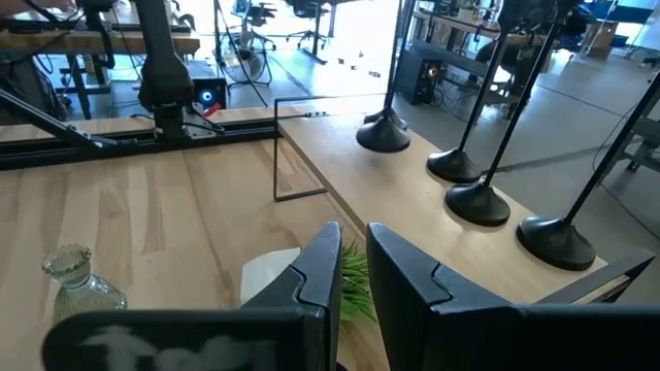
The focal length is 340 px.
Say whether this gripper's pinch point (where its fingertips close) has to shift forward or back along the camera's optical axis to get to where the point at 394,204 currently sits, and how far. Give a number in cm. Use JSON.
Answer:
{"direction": "forward", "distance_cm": 25.3}

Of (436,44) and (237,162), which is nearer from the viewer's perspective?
(237,162)

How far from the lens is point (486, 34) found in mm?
3120

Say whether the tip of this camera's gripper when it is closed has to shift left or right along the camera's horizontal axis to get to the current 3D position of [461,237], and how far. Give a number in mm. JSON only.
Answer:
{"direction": "right", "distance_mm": 119}

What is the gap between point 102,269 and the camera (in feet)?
1.389

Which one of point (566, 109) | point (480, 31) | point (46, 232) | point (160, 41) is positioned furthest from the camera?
point (566, 109)

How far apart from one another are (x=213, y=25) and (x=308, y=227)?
3.594 m

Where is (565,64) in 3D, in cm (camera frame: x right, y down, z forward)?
(349.1, -174.9, 489.5)

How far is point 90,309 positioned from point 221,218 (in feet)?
0.687

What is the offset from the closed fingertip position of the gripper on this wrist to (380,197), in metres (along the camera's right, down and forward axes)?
(0.046, -0.003, 0.261)

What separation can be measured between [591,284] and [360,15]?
4.899 meters

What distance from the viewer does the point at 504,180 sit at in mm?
2416

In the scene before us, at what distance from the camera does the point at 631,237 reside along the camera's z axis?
6.598ft

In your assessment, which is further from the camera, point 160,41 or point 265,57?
point 265,57

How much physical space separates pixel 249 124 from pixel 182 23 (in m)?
1.258

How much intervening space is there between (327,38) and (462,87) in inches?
86.94

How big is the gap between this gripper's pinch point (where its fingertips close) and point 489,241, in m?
0.264

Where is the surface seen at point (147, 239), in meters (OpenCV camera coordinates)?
(-0.258, 0.081, 0.476)

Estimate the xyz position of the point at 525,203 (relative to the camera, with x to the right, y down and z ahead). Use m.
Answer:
(1.291, 0.135, 2.191)

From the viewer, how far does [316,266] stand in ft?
0.245

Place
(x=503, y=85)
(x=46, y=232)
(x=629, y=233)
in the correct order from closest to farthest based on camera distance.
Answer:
(x=46, y=232) → (x=629, y=233) → (x=503, y=85)

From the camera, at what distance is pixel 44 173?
0.573m

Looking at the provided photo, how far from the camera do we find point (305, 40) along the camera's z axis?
4.925 m

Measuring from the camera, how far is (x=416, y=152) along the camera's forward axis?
0.471 meters

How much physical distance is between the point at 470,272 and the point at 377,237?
232 mm

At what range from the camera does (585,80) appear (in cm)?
433.9
